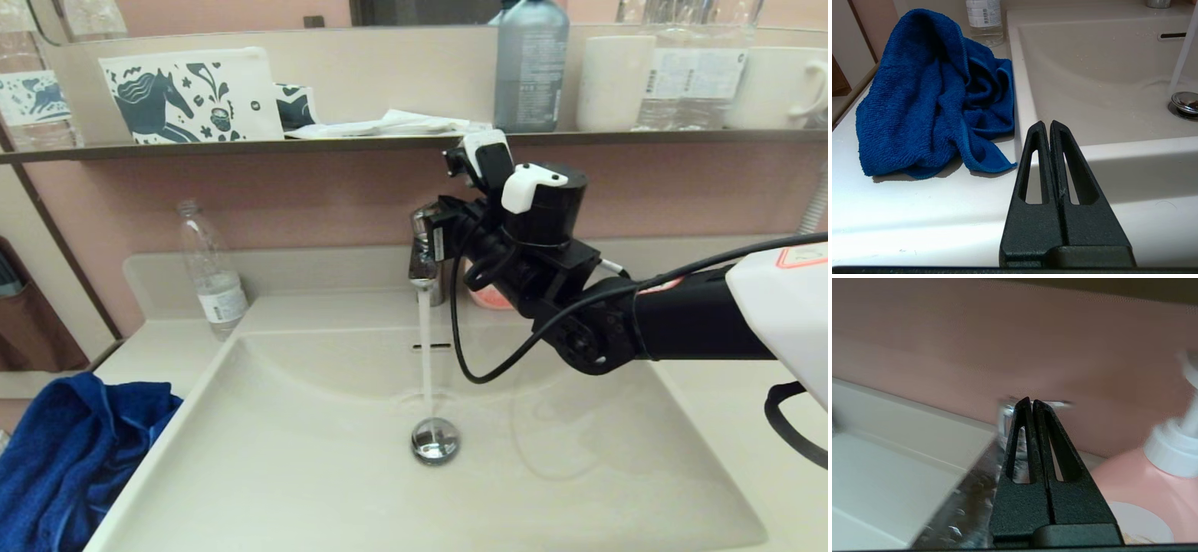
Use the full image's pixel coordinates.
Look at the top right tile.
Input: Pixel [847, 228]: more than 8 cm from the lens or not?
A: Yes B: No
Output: A: Yes
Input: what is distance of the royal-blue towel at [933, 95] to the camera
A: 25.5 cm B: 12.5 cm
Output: A: 25.5 cm
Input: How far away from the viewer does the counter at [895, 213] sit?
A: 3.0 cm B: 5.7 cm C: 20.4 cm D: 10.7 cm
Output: C: 20.4 cm
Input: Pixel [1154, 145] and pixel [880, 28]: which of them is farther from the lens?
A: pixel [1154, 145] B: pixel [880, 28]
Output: B: pixel [880, 28]
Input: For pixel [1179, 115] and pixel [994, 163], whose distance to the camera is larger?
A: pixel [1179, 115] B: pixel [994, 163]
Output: A: pixel [1179, 115]
